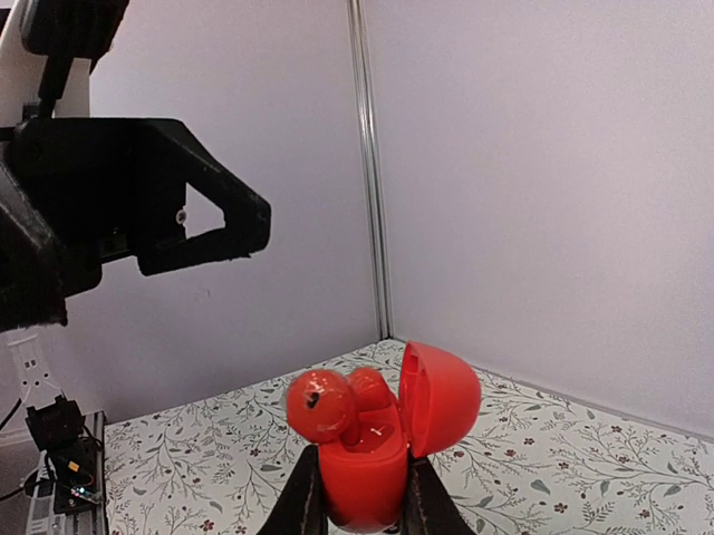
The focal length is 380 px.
Q: Camera-to-point (571, 100) range?
(1) 77.6 centimeters
(2) 50.3 centimeters
A: 2
Q: Need depth of point (239, 424) from the camera.
(1) 96.3 centimeters
(2) 61.1 centimeters
A: 2
Q: How far is point (420, 332) from where the picture was taken?
(1) 43.0 centimeters
(2) 9.7 centimeters
(3) 20.4 centimeters
(4) 90.6 centimeters
A: 4
